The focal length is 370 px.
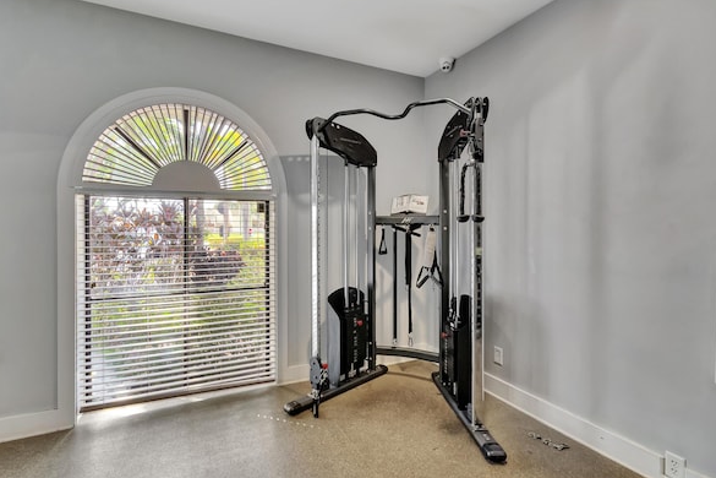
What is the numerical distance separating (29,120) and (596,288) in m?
3.45

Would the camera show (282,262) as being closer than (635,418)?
No

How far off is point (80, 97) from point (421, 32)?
233 cm

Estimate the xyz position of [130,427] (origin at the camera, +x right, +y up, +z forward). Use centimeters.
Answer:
(-142, -117, 228)

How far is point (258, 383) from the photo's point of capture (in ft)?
9.48

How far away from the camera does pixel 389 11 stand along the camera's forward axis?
2382mm

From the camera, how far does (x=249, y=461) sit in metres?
1.96

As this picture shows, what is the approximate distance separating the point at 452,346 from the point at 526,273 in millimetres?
704

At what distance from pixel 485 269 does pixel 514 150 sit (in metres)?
0.90

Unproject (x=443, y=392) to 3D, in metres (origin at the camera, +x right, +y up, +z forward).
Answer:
(0.61, -1.09, 2.67)

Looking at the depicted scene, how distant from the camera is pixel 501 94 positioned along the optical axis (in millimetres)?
2681

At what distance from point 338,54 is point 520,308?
7.84 feet

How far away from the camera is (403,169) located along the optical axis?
3407 mm

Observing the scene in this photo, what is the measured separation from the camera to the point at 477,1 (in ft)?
7.51

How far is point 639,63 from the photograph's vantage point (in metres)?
1.88

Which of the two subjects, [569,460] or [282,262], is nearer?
[569,460]

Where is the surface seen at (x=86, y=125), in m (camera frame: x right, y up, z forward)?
(-1.71, 0.71, 2.25)

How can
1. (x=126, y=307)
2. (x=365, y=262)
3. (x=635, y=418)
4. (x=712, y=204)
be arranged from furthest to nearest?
(x=365, y=262) > (x=126, y=307) > (x=635, y=418) > (x=712, y=204)

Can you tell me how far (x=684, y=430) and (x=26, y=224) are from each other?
3.63m

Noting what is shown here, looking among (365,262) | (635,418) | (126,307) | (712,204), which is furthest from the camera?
(365,262)

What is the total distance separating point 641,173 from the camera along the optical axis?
189cm

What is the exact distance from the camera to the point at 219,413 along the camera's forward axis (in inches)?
96.9
